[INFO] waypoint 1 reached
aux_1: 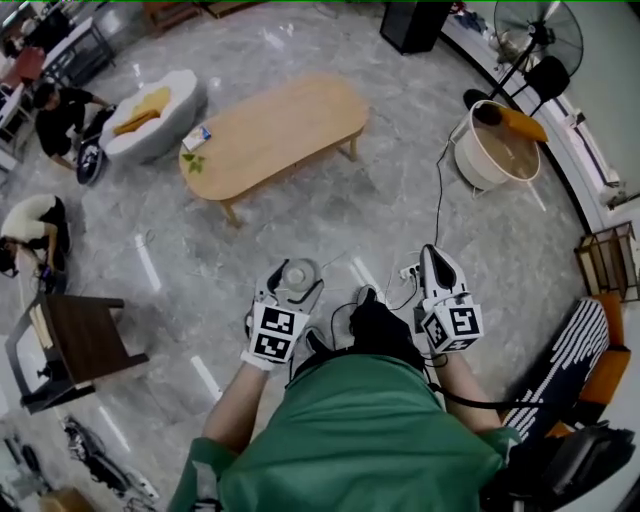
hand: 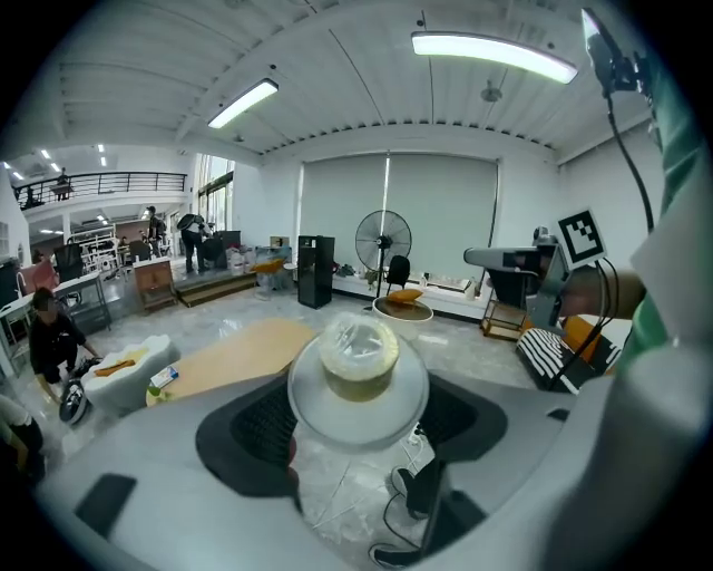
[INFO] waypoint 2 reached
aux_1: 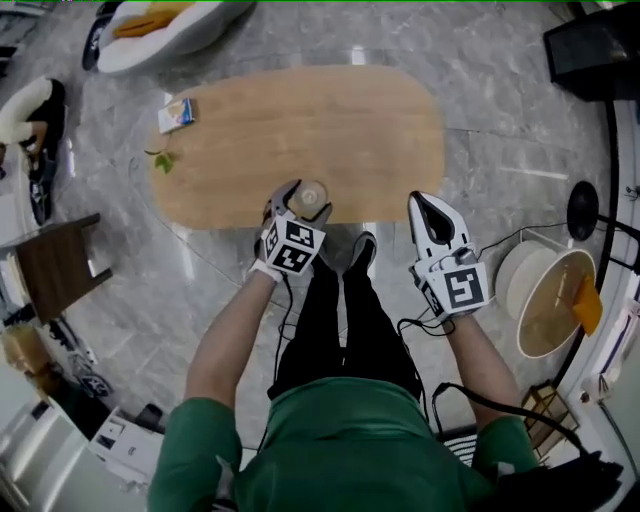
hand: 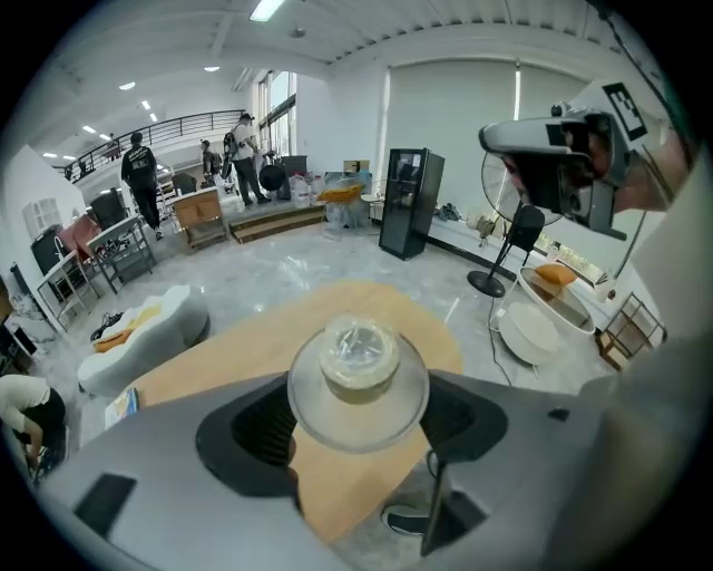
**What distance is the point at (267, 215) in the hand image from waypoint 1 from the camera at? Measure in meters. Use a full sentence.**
From the lens, the point at (267, 215) in the hand image from waypoint 1 is about 3.53 meters away.

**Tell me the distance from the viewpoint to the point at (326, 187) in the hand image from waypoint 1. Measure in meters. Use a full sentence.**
The camera depth at the point at (326, 187) in the hand image from waypoint 1 is 3.04 meters.

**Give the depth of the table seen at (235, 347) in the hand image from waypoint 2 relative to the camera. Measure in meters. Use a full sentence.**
The table seen at (235, 347) in the hand image from waypoint 2 appears at a camera distance of 0.36 meters.

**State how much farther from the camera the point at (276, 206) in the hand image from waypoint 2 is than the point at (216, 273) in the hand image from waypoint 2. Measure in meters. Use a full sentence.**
The point at (276, 206) in the hand image from waypoint 2 is farther from the camera than the point at (216, 273) in the hand image from waypoint 2 by 1.36 meters.

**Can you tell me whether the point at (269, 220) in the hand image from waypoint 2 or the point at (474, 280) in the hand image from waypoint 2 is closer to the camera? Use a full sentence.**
Measured from the camera, the closer of the point at (269, 220) in the hand image from waypoint 2 and the point at (474, 280) in the hand image from waypoint 2 is the point at (474, 280) in the hand image from waypoint 2.

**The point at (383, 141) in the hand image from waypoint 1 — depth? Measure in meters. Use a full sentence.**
In camera coordinates, the point at (383, 141) in the hand image from waypoint 1 has a depth of 2.30 meters.

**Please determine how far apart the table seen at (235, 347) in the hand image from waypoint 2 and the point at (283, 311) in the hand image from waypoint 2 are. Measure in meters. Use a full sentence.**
Measured in 3D, the distance from the table seen at (235, 347) in the hand image from waypoint 2 to the point at (283, 311) in the hand image from waypoint 2 is 0.17 meters.

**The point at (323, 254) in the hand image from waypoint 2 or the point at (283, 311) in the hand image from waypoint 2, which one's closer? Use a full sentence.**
Between the point at (283, 311) in the hand image from waypoint 2 and the point at (323, 254) in the hand image from waypoint 2, the one more in the foreground is the point at (283, 311) in the hand image from waypoint 2.

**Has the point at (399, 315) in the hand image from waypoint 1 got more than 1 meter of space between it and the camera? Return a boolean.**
True

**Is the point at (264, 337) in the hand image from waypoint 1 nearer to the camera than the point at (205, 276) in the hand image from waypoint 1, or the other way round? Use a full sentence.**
Depth-wise, of the point at (205, 276) in the hand image from waypoint 1 and the point at (264, 337) in the hand image from waypoint 1, the nearer is the point at (264, 337) in the hand image from waypoint 1.

